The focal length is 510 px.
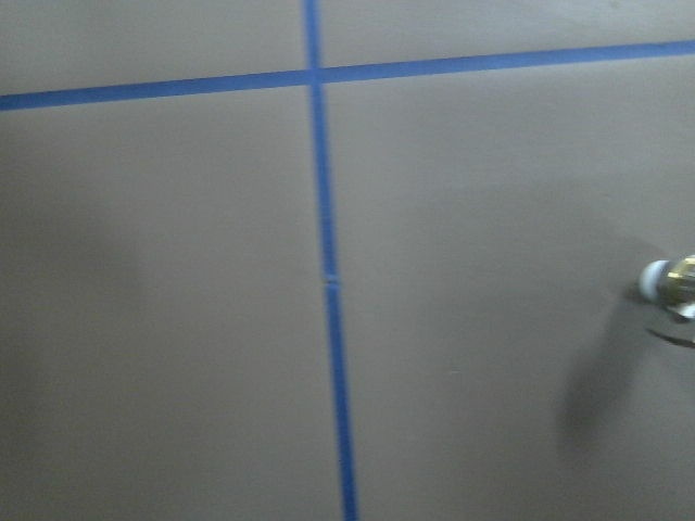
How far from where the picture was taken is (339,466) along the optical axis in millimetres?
336

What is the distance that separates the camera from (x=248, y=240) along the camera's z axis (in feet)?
1.089

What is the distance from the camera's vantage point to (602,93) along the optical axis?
33.8 cm

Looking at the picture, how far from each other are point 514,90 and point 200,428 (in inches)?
12.02

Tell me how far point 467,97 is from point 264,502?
30.0 cm

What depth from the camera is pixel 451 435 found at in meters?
0.338

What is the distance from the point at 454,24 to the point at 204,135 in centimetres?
18.0

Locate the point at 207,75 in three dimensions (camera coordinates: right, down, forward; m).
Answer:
(-0.091, -0.123, 0.330)

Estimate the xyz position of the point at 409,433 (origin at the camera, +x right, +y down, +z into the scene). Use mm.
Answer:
(41, 114, 337)

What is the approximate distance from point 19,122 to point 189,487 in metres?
0.263

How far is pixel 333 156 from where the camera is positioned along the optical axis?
1.092ft

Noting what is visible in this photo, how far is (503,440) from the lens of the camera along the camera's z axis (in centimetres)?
33.9

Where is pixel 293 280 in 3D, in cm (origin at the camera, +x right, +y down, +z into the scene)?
(-3.6, 1.1, 33.3)

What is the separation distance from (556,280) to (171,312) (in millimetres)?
257

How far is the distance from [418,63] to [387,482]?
27.9 cm

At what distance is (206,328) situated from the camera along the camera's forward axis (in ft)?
1.088

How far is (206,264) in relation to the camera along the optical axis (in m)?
0.331

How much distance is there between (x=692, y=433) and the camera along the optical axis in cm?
34.3
